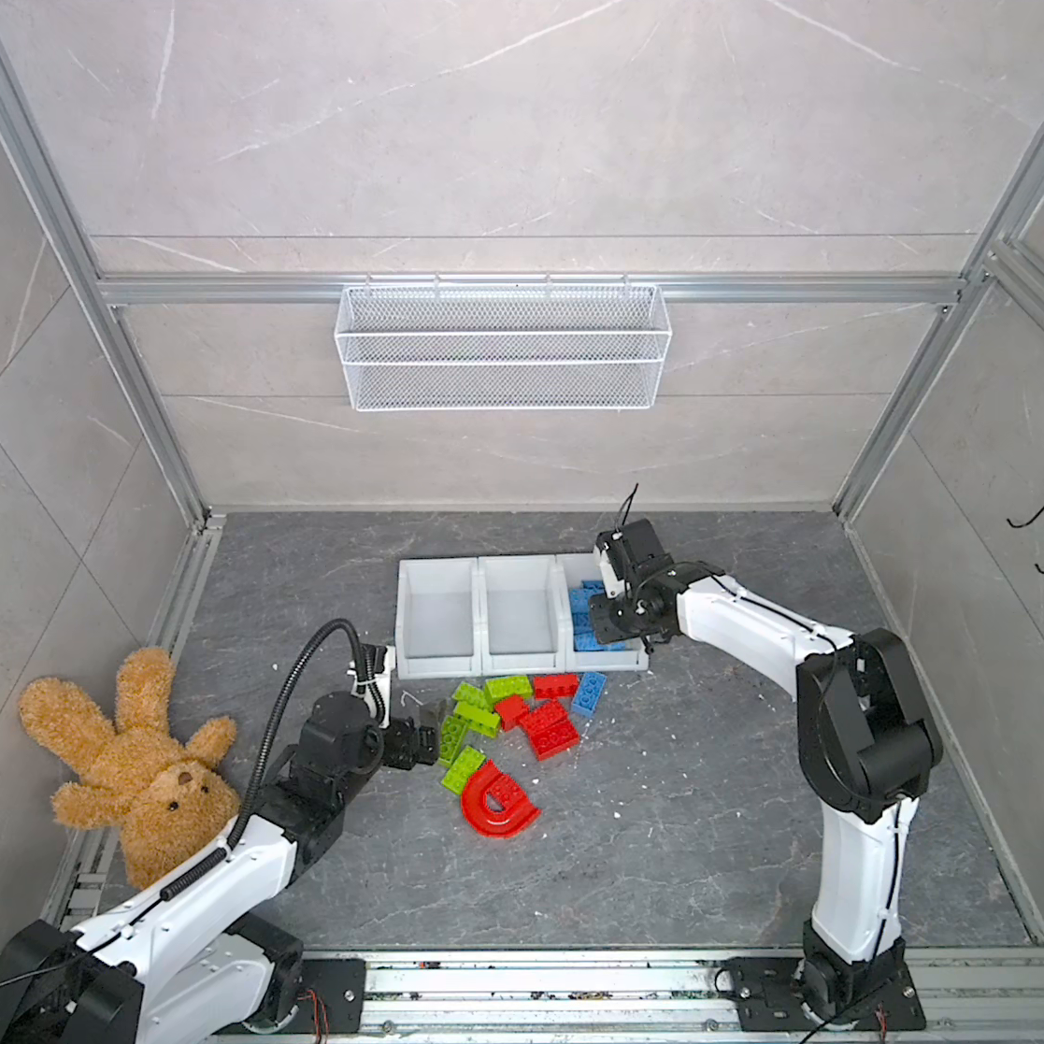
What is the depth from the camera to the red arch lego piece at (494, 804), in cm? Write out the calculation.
Actual size ≈ 9.7 cm
Edge pixels: (467, 777), (522, 831)
Size in pixels = √((522 - 467)² + (831 - 777)²) = 77 px
Focal length ≈ 680 px
Depth = focal length × actual size / size in pixels = 680 × 9.7 / 77 = 85.7 cm
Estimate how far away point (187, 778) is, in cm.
81.5
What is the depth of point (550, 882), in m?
0.830
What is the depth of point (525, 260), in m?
0.918
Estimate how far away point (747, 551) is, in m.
1.181
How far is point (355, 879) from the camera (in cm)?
83.4
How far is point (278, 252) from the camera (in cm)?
90.8
